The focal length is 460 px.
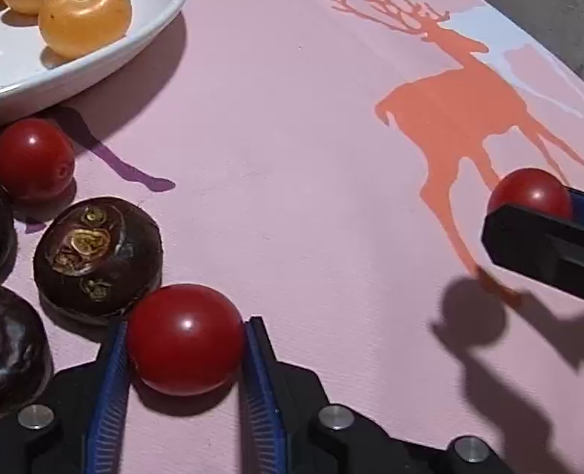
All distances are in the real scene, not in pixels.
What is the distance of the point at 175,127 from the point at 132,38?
0.043 metres

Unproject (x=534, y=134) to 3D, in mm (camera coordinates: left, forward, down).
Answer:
(-157, 255, -61)

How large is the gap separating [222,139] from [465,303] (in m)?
0.118

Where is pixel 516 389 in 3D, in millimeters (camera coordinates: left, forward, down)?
(-86, 149, 55)

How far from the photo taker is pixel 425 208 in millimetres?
191

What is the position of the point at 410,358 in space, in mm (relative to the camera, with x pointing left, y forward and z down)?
(-41, 147, 40)

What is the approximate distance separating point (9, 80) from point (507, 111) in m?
0.283

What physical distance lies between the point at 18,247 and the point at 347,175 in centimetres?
13.2

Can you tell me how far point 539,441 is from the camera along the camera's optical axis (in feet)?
0.453

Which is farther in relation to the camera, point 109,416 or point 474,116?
point 474,116

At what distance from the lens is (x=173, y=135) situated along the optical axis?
7.13 inches

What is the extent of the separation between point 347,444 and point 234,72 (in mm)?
188

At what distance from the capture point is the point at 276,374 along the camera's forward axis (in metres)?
0.096

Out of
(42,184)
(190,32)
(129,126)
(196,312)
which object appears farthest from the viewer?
(190,32)

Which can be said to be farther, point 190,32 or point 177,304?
point 190,32

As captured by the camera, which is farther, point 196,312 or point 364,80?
point 364,80

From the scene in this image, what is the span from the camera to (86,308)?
0.373 feet

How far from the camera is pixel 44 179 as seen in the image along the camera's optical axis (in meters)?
0.134

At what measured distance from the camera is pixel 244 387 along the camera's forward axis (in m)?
0.127

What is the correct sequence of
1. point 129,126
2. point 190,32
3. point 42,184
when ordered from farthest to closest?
point 190,32
point 129,126
point 42,184

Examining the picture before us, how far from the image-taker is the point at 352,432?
3.08 inches

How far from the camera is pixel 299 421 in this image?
84 mm

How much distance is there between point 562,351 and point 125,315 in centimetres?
17.1
